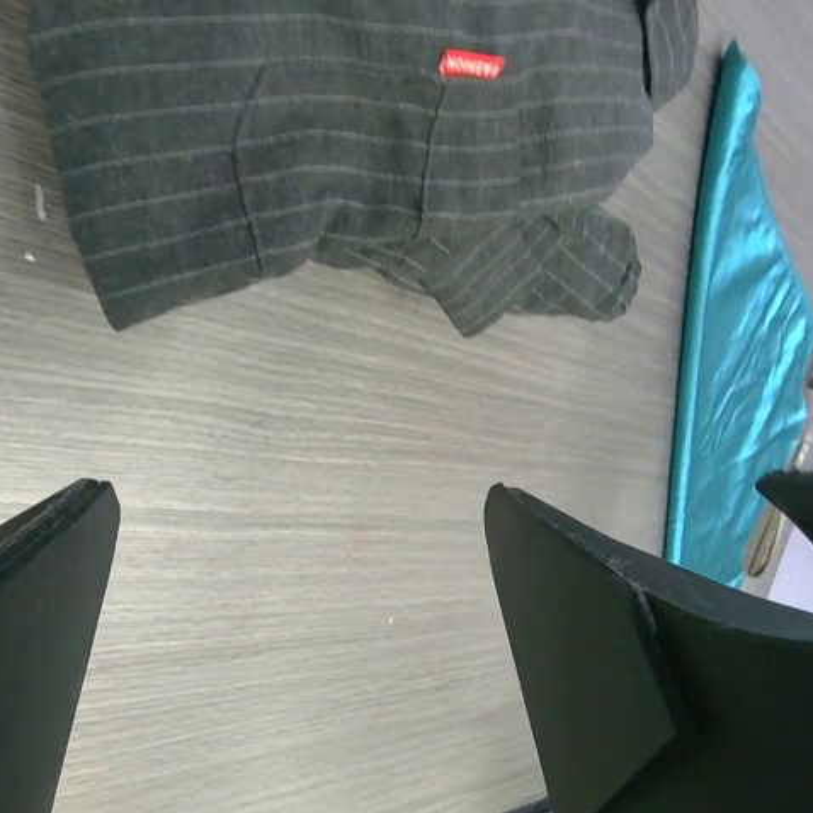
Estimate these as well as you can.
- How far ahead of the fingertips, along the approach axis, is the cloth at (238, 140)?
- 110 mm
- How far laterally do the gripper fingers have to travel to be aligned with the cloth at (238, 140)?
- Left by 19 mm
